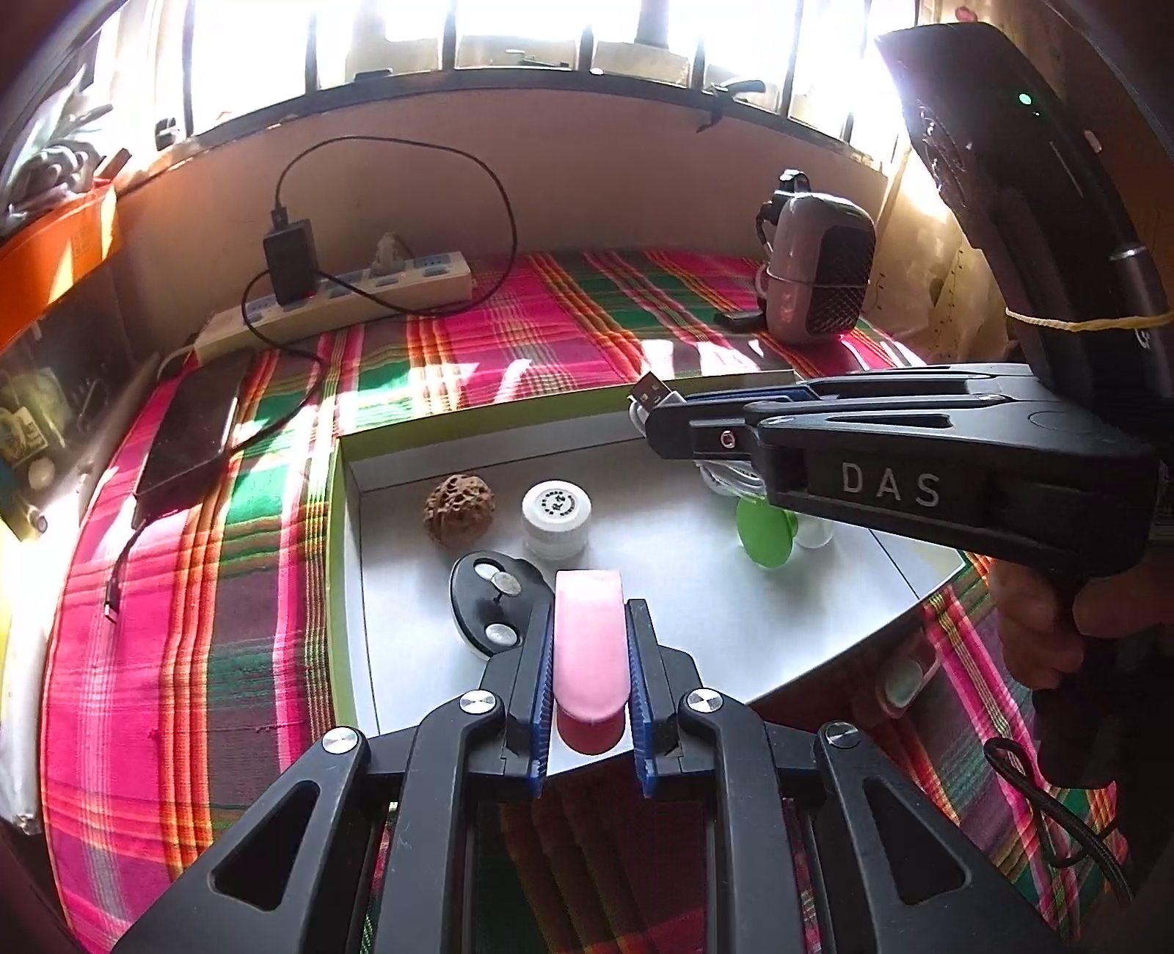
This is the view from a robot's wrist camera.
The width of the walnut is 2.9cm.
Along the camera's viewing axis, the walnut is 16.3cm out.
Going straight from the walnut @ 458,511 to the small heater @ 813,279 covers 30.2cm.
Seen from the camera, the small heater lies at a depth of 28.3cm.
